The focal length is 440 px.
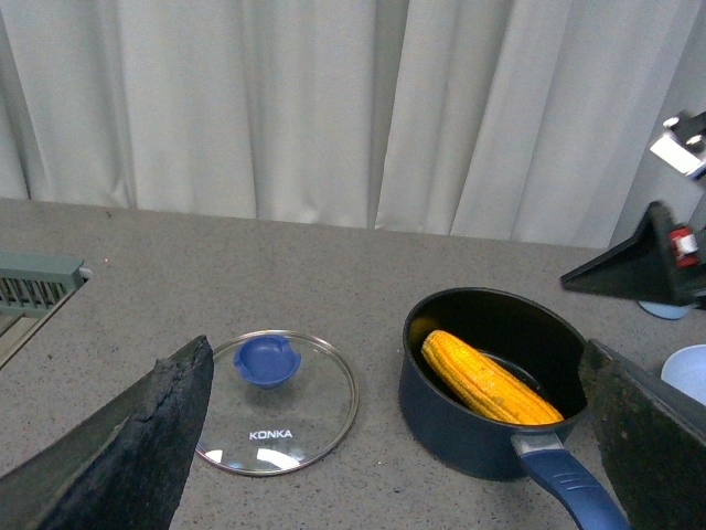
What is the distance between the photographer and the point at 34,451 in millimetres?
368

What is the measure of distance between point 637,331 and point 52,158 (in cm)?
88.3

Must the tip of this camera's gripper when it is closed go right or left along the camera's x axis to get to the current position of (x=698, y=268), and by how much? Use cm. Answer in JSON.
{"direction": "right", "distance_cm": 18.5}

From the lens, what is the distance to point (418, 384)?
0.36 meters

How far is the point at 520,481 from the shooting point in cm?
37.1

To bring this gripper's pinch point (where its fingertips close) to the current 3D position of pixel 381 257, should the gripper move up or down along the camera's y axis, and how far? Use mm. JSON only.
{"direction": "up", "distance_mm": 40}

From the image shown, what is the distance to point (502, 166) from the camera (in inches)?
25.42

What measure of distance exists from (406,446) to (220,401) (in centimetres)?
17.9

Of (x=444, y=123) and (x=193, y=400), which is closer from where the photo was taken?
(x=193, y=400)

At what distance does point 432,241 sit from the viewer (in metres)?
0.71

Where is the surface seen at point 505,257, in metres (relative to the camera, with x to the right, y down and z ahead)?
(0.237, -0.022, 0.681)

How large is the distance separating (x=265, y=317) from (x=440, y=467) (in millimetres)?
260

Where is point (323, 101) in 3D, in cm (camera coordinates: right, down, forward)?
(-4.0, -23.9, 61.5)

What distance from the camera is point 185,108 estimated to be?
2.068 ft

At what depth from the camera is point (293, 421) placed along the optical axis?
0.41 m

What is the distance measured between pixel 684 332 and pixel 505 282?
229mm

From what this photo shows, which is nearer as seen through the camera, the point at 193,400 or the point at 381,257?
the point at 193,400

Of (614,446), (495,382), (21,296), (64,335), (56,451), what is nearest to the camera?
(56,451)

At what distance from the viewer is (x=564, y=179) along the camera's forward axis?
0.66 meters

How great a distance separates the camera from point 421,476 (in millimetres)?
371

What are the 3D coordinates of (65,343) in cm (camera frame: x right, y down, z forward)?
(-31.1, 7.7, 47.3)

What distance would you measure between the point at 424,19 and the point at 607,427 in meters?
0.57

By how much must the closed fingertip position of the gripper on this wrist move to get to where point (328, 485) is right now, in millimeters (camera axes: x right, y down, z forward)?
(-30, 156, 257)

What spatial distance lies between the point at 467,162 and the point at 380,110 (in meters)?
0.15

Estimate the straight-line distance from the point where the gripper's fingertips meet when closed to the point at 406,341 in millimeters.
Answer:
284

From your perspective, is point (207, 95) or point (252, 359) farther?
point (207, 95)

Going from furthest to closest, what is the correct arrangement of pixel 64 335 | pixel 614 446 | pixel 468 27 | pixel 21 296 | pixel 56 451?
1. pixel 21 296
2. pixel 468 27
3. pixel 64 335
4. pixel 614 446
5. pixel 56 451
